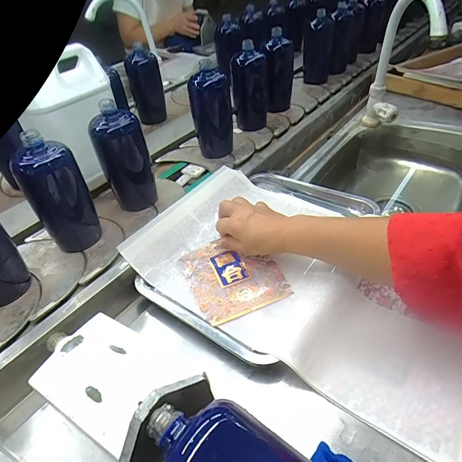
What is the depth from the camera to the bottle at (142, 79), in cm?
89.6
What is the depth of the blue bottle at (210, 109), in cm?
71.9
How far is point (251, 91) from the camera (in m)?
0.781
